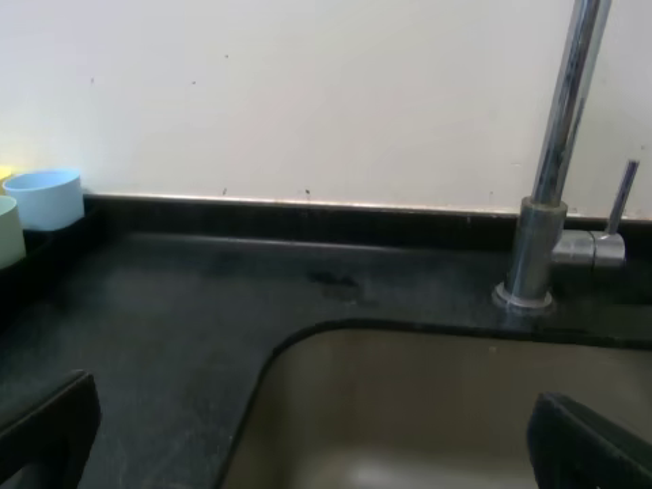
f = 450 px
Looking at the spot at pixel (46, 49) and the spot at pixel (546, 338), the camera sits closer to the spot at pixel (546, 338).
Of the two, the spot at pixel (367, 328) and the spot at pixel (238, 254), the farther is the spot at pixel (238, 254).
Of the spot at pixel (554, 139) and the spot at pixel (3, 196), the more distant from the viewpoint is the spot at pixel (3, 196).
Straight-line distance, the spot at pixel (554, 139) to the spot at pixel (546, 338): 163 mm.
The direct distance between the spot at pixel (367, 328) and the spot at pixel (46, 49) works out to 456 mm.
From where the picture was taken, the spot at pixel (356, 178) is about 500 mm away.
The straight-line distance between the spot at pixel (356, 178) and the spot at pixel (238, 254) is 156 mm.
